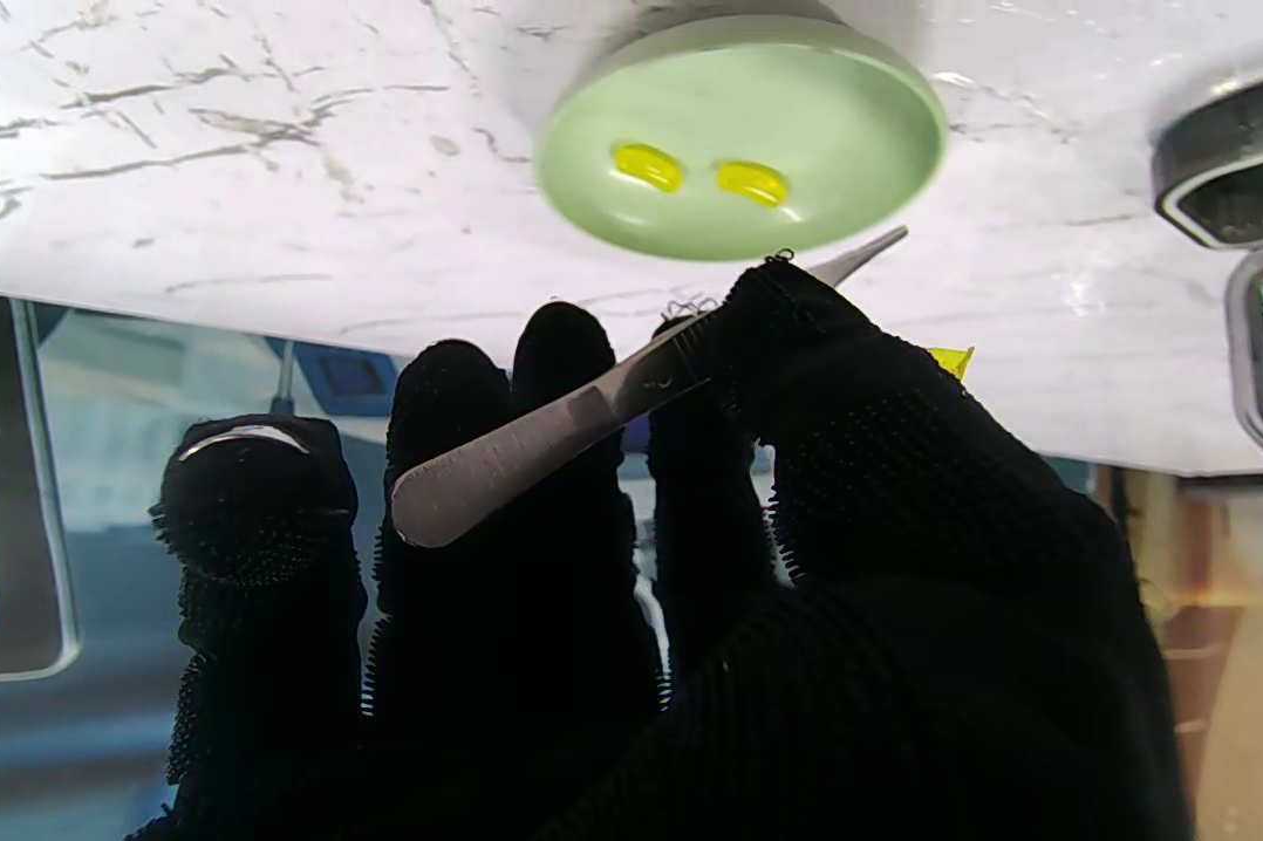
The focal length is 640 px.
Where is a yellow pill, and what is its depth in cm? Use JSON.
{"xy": [642, 162], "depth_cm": 18.2}
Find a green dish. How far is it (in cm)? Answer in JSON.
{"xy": [746, 138], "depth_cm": 17.4}
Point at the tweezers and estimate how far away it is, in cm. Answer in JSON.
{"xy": [455, 490], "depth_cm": 9.8}
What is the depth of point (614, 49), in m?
0.15
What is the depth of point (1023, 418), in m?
0.49
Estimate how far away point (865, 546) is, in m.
0.07
